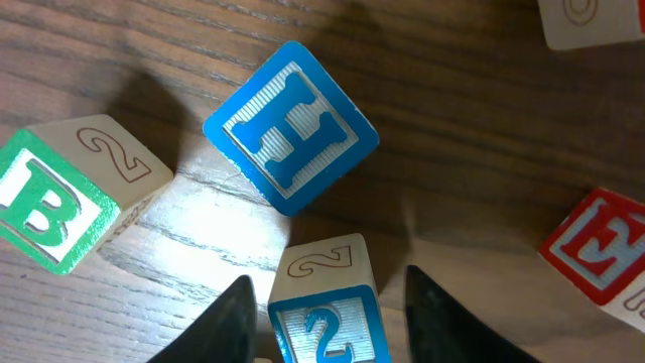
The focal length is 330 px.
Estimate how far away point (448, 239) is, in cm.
11.0
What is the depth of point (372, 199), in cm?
10.7
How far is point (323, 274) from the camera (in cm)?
8.8
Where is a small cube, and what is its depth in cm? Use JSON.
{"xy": [324, 303], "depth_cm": 8.1}
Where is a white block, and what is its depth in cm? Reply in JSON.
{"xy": [586, 23], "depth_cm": 7.6}
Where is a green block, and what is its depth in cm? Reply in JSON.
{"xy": [58, 213], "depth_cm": 8.0}
